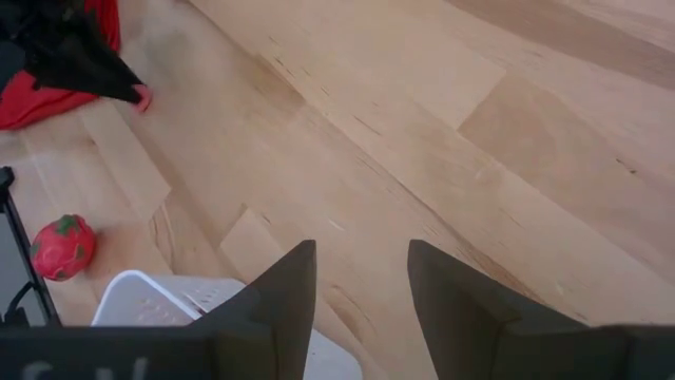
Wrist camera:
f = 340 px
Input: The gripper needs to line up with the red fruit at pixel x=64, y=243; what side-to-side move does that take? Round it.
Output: Looks like 26 cm left.
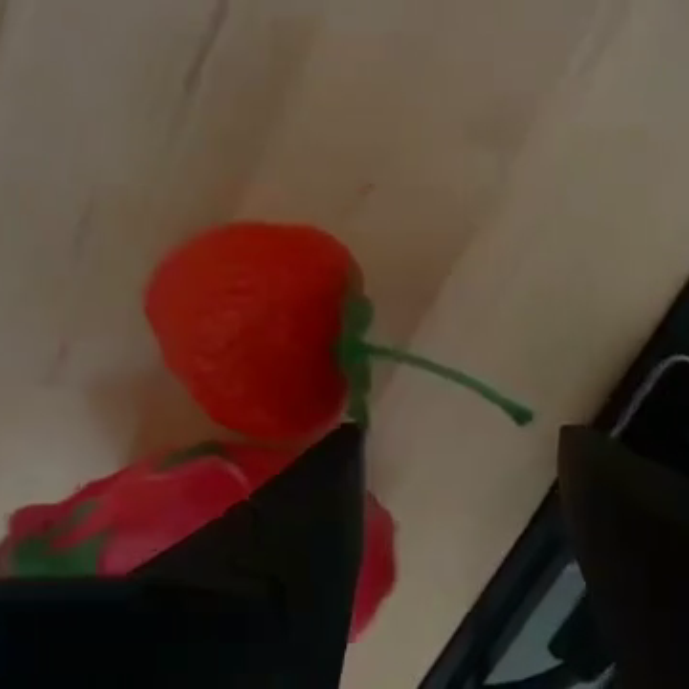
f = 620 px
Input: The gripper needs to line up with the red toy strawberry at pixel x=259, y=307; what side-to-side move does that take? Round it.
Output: Looks like 4 cm left.
